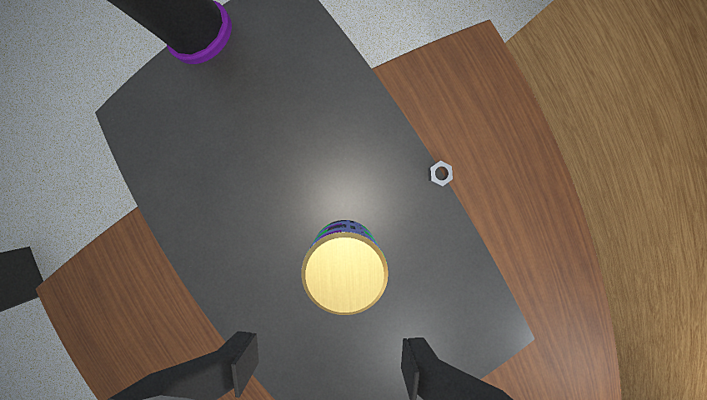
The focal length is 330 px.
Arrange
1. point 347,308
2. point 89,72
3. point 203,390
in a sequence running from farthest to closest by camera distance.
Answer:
point 89,72 > point 347,308 > point 203,390

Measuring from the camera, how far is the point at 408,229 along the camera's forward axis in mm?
380

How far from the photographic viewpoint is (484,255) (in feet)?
1.258

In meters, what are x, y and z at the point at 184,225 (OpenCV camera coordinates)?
(-0.211, 0.032, 0.373)

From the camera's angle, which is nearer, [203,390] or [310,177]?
[203,390]

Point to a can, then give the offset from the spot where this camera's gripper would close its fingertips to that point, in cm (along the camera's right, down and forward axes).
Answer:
(344, 268), offset (0.5, -1.7, 12.2)

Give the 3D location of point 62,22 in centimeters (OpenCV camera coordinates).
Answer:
(-138.9, -85.1, 95.9)

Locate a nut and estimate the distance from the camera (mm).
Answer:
(447,172), 368 mm

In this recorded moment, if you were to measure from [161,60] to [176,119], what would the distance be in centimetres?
9.3

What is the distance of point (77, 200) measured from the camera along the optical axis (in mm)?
999

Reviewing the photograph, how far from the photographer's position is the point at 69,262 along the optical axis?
37.1cm

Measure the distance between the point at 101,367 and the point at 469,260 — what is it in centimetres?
59.5

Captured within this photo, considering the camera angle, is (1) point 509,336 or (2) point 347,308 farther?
(1) point 509,336

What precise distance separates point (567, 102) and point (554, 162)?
0.889 feet

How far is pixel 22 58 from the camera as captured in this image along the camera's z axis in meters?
0.956

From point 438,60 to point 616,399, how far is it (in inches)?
27.28

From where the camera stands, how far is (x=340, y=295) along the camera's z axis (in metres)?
0.269

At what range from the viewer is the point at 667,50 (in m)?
0.266

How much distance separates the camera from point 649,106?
346 millimetres
